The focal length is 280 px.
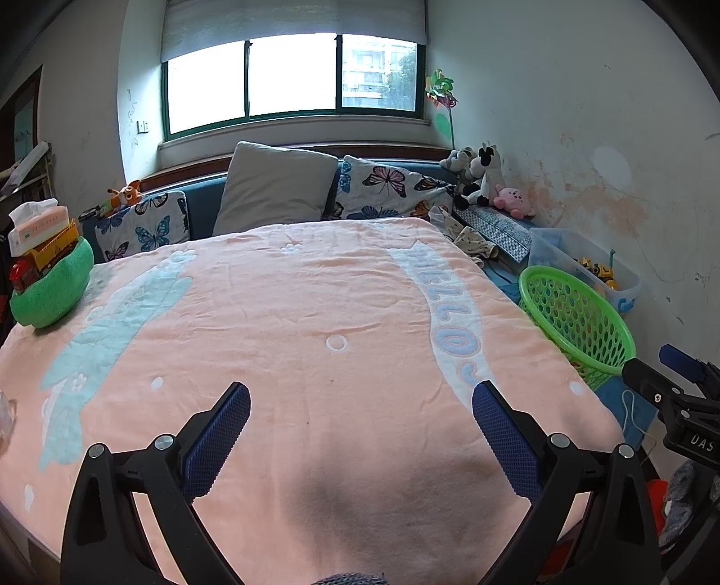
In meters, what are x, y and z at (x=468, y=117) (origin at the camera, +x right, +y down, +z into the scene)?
(0.682, -1.178, 1.334)

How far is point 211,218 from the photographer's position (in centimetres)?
116.2

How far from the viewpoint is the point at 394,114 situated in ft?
5.96

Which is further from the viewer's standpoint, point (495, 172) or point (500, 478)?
point (495, 172)

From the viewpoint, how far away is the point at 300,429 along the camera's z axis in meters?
0.23

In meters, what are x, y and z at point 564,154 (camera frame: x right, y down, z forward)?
(0.888, -0.656, 0.815)

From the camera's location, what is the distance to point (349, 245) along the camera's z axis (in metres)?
0.53

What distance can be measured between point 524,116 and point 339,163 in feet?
3.23

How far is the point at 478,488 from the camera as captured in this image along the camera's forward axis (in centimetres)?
17.7

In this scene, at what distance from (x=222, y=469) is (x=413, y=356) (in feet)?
0.75

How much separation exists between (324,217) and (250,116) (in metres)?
1.22

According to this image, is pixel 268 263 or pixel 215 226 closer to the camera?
pixel 268 263

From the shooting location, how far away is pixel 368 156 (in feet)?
5.01

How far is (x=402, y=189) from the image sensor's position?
48.47 inches

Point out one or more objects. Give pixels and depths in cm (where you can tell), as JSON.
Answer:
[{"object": "green cushion", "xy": [50, 288]}, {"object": "tissue pack", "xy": [38, 223]}, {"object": "pink blanket", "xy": [315, 315], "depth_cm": 35.7}]

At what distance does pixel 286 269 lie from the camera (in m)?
0.46

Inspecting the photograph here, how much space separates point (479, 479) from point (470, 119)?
71.82 inches
